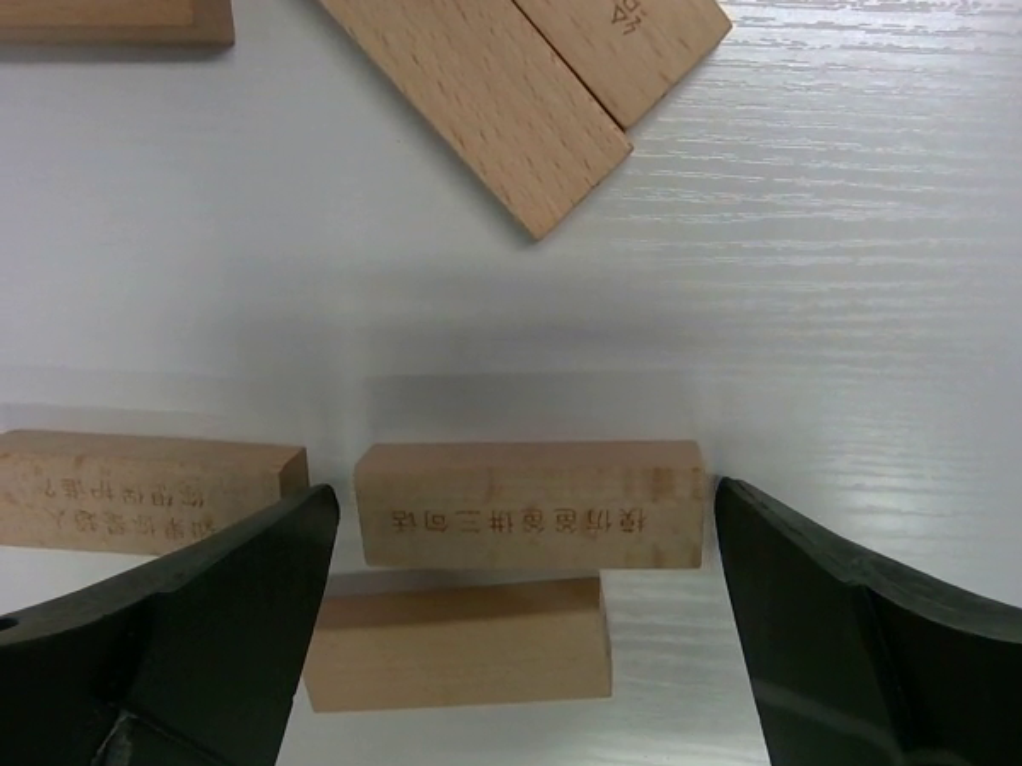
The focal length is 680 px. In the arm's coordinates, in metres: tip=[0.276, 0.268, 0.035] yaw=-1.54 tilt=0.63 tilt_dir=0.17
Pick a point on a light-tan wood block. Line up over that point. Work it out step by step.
Light-tan wood block: pixel (470, 63)
Spot straight below the gripper: (524, 500)
Gap right in the image ~ -0.006 m
Gap up in the image ~ 0.086 m
Image right, in the arm's axes = (cos(yaw), sin(yaw)) = (cos(-1.54), sin(-1.54)) = (0.031, -1.000)
Image up, in the arm's axes = (-sin(yaw), cos(yaw)) = (1.000, 0.031)
Move = gap right * image right + gap up * image up = -0.006 * (0.031, -1.000) + 0.086 * (1.000, 0.031) = (0.086, 0.009) m
Target = tip + move = (0.276, 0.268) + (0.086, 0.009) = (0.362, 0.277) m
Distance to move = sqrt(0.086**2 + 0.009**2) = 0.086 m
Lined up already (within 0.02 m)? 0.086 >= 0.02, so no
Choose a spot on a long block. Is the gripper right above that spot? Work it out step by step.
Long block: pixel (631, 50)
Spot straight below the gripper: (524, 500)
Gap right in the image ~ 0.022 m
Gap up in the image ~ 0.087 m
Image right, in the arm's axes = (cos(yaw), sin(yaw)) = (cos(-1.54), sin(-1.54)) = (0.031, -1.000)
Image up, in the arm's axes = (-sin(yaw), cos(yaw)) = (1.000, 0.031)
Move = gap right * image right + gap up * image up = 0.022 * (0.031, -1.000) + 0.087 * (1.000, 0.031) = (0.088, -0.019) m
Target = tip + move = (0.276, 0.268) + (0.088, -0.019) = (0.364, 0.249) m
Distance to move = sqrt(0.088**2 + (-0.019)**2) = 0.090 m
Lined up (within 0.02 m)? 0.090 >= 0.02, so no
